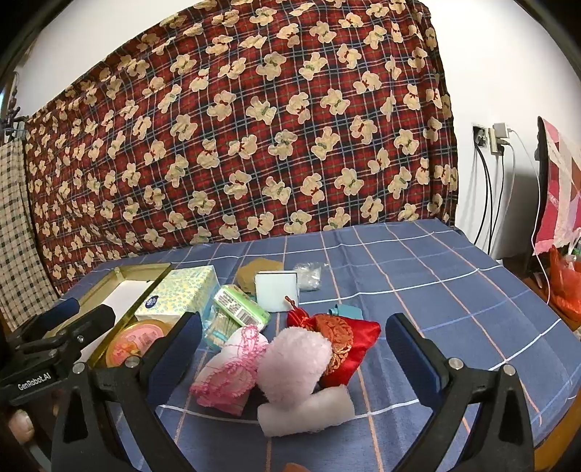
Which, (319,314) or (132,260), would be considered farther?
(132,260)

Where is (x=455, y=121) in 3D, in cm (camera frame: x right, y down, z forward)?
(49.4, -39.2, 46.0)

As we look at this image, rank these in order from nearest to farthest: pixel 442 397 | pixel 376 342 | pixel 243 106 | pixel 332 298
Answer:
pixel 442 397
pixel 376 342
pixel 332 298
pixel 243 106

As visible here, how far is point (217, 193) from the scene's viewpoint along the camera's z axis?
21.13 inches

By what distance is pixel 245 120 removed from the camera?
0.46 m

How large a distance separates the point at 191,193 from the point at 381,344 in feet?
1.78

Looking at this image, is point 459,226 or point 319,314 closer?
point 319,314

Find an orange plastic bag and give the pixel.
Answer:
(567, 287)

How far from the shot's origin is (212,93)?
0.41 meters

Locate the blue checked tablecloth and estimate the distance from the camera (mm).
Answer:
[417, 276], 337 mm

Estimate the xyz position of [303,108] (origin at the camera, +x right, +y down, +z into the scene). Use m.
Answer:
(0.024, -0.339, 0.454)

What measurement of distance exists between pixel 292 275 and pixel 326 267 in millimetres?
127

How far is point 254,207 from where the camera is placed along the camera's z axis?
0.57 metres

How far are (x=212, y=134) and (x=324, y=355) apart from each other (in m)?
0.52

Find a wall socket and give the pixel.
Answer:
[480, 135]

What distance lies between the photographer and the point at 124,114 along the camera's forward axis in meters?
0.42

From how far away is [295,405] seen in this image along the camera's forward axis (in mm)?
146

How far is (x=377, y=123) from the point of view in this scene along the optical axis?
1.502 feet

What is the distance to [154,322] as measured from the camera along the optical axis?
0.23 meters

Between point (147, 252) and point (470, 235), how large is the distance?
3.554 ft
